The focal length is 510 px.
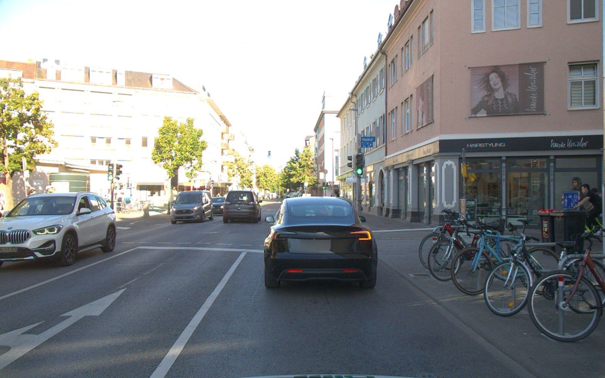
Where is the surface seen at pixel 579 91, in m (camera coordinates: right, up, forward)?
(11.42, 3.78, 21.35)

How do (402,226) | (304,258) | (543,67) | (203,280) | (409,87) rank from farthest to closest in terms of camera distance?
(409,87)
(402,226)
(543,67)
(203,280)
(304,258)

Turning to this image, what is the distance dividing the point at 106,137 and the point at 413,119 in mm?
58334

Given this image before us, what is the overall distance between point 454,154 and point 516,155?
2542 millimetres

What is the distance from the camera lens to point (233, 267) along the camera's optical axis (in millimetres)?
10549

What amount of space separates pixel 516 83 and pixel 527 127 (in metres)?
1.85

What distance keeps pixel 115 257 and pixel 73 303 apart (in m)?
5.58

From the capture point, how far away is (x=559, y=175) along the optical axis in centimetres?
2155

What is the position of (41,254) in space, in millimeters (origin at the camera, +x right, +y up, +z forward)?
(-5676, -1388, 10865)

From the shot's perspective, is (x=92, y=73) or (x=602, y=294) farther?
(x=92, y=73)

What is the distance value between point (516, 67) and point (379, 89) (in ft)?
54.3

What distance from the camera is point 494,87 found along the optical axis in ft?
72.5

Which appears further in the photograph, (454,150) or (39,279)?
(454,150)

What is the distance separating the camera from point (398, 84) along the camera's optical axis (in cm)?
3168

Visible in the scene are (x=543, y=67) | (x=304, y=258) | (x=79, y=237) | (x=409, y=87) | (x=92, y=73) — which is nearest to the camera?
(x=304, y=258)

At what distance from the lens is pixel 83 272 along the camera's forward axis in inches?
403

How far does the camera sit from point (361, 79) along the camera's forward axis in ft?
144

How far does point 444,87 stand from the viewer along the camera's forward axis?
22.8m

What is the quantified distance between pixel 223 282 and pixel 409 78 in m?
22.4

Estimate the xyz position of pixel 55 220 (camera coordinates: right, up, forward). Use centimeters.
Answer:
(-561, -73, 1134)

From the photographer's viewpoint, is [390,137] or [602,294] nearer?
[602,294]

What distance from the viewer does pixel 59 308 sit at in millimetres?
6855

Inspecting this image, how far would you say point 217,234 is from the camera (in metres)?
18.9
